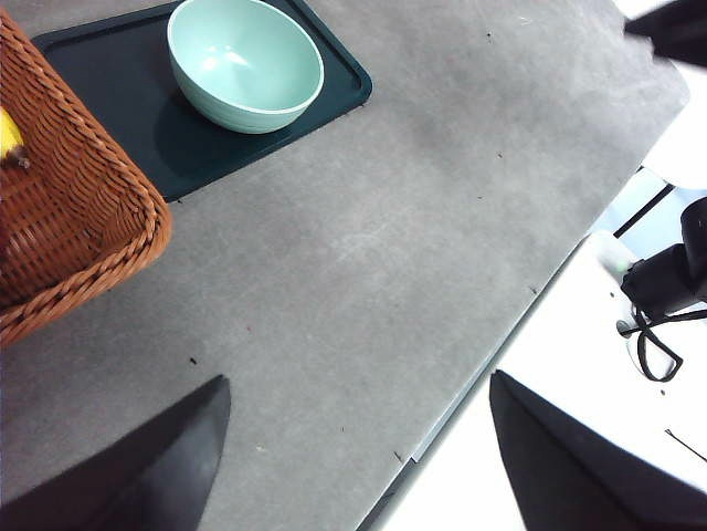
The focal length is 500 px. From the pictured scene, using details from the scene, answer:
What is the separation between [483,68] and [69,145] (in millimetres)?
476

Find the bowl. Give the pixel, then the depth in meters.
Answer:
(244, 65), 0.452 meters

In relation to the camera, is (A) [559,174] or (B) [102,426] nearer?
(B) [102,426]

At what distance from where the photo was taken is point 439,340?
1.373 feet

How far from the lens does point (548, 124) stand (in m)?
0.619

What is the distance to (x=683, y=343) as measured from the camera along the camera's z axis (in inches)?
21.23

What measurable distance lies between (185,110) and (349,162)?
0.480ft

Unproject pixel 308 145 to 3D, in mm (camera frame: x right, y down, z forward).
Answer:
(-48, -109, 453)

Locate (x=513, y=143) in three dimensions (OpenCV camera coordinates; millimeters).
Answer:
(173, -141, 575)

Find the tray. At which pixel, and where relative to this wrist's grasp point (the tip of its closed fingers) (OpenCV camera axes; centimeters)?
(122, 65), offset (-19.4, -19.1, 28.2)

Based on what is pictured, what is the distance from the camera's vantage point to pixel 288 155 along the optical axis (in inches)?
17.33

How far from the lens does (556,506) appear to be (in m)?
0.089

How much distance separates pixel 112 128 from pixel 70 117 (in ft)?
0.243

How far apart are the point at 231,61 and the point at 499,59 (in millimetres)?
355

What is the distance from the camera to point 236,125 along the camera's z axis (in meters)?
0.396

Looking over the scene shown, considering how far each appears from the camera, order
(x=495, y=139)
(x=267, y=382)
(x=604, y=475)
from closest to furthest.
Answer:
1. (x=604, y=475)
2. (x=267, y=382)
3. (x=495, y=139)

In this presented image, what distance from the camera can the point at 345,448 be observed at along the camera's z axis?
0.349 metres

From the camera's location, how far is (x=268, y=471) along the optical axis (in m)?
0.323

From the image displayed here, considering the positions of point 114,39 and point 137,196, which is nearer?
point 137,196
